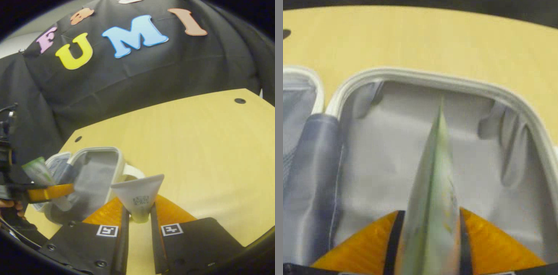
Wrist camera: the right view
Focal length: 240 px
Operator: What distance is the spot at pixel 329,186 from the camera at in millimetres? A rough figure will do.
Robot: Depth: 198 millimeters.
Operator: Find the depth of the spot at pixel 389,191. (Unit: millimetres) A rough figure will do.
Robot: The spot at pixel 389,191 sits about 237 millimeters away.
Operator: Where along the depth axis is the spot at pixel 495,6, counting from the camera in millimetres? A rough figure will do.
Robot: 689 millimeters from the camera.
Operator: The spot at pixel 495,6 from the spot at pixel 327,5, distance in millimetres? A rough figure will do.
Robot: About 652 millimeters, straight-line.
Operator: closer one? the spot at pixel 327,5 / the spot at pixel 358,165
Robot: The spot at pixel 358,165, it seems.
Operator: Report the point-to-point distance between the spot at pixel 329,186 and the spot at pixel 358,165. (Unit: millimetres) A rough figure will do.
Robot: roughly 57 millimeters
